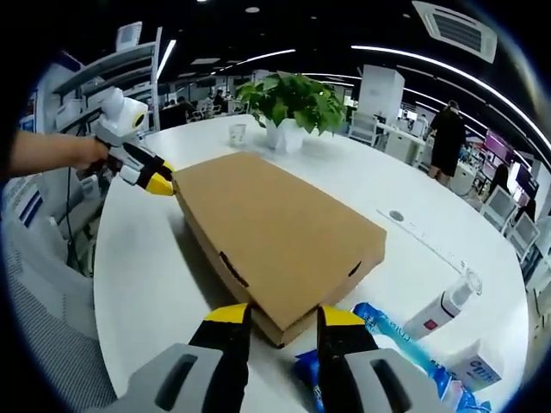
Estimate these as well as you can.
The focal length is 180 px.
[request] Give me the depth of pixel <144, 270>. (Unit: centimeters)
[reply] 21.0 centimeters.
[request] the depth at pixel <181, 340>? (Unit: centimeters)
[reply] 14.9 centimeters.
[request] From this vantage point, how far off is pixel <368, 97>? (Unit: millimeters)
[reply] 3863 millimeters.
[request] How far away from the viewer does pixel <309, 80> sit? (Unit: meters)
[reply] 0.457 meters.
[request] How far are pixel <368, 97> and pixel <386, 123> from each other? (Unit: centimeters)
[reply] 92.0 centimeters.
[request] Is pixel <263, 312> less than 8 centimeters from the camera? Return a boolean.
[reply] False
